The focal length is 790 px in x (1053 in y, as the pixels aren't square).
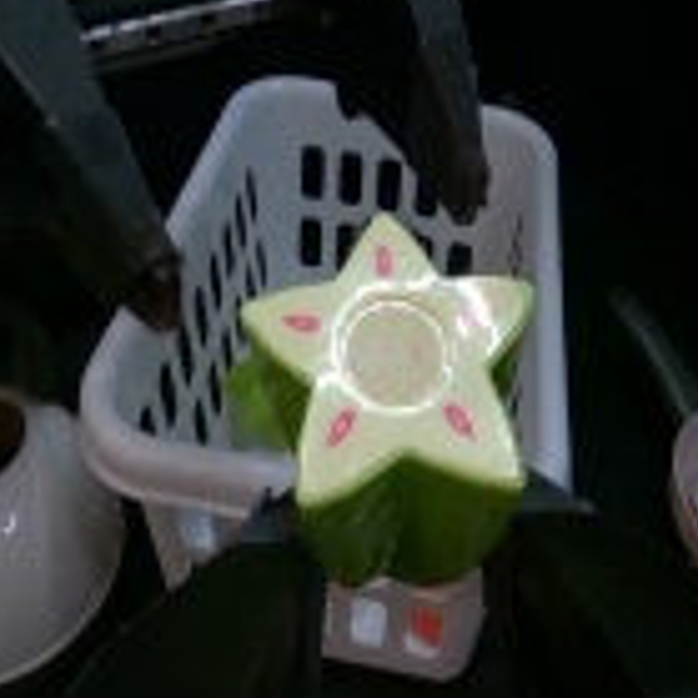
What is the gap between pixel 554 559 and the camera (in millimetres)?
100

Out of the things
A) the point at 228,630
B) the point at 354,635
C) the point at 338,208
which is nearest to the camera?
the point at 228,630

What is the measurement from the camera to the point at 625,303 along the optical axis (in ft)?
1.693

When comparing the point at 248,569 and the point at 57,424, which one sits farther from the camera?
the point at 57,424

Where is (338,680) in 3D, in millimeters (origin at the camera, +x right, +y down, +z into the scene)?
(-5, 117, 366)

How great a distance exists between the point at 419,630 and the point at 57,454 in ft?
0.585

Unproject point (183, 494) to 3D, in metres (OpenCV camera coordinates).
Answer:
(-0.063, 0.041, 0.298)

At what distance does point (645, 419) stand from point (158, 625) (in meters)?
0.461

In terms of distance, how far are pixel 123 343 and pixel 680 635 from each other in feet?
0.956

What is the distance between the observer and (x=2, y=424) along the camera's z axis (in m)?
0.377

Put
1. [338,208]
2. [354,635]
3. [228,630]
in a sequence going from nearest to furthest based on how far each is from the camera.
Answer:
[228,630] → [354,635] → [338,208]

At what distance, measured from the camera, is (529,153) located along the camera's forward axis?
0.474 m

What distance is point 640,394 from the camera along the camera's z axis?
0.517m

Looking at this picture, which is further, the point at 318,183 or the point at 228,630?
the point at 318,183

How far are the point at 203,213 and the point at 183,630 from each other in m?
0.350

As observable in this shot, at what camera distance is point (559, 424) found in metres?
0.321

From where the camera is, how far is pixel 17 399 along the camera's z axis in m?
0.376

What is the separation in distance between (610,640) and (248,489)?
22.2 centimetres

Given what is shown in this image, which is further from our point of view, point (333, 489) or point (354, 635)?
point (354, 635)

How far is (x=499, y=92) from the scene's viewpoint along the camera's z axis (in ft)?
2.589

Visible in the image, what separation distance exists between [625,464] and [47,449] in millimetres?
325

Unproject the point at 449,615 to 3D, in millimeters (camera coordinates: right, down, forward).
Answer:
(44, 88, 342)

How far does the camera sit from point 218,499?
0.971 feet
